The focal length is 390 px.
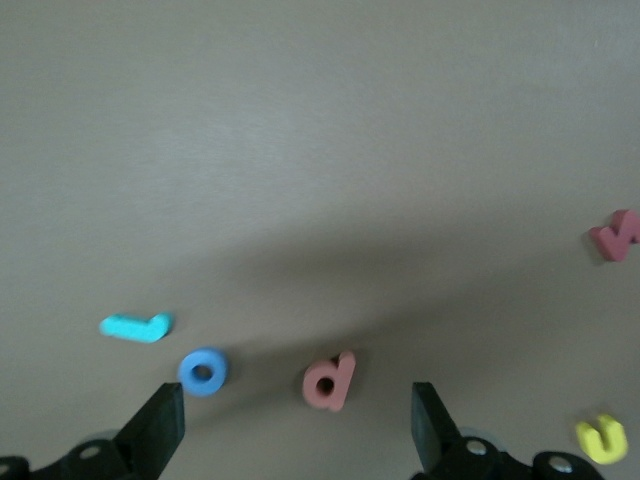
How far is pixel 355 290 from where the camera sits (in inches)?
8.47

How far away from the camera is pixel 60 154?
7.78 inches

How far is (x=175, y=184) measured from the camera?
8.00 inches

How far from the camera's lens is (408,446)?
8.90 inches

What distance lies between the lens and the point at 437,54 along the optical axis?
0.206m

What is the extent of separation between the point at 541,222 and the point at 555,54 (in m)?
0.092

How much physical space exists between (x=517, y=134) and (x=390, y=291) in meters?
0.112

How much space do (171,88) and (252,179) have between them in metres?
0.062

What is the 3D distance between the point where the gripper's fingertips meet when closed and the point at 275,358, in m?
0.054

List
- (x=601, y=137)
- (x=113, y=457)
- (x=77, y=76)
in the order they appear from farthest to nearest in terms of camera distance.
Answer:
(x=601, y=137), (x=77, y=76), (x=113, y=457)

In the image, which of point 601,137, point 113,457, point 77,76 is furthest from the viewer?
point 601,137

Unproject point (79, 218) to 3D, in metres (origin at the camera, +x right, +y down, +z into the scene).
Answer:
(-0.128, -0.014, 0.201)

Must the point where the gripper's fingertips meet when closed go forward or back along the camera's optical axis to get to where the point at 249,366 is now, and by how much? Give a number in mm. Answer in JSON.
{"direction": "forward", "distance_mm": 51}

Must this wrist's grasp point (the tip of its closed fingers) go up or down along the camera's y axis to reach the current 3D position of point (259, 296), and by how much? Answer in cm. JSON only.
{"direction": "up", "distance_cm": 3.4}

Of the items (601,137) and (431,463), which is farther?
(601,137)

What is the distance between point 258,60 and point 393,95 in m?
0.073

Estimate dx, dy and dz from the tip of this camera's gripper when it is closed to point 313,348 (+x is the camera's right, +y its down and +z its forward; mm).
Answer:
(5, -4, 53)

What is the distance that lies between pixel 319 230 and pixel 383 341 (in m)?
0.073

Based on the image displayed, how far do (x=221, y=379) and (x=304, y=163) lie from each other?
0.408ft

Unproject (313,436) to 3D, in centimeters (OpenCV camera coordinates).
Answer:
(-0.6, 11.0, 22.2)

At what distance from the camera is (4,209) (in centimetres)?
19.8

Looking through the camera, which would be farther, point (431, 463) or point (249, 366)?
point (249, 366)

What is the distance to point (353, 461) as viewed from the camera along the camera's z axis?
225 mm

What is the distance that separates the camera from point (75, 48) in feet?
0.634

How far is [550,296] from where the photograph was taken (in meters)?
0.223

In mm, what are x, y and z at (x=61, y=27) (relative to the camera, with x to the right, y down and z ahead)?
(-130, -108, 192)
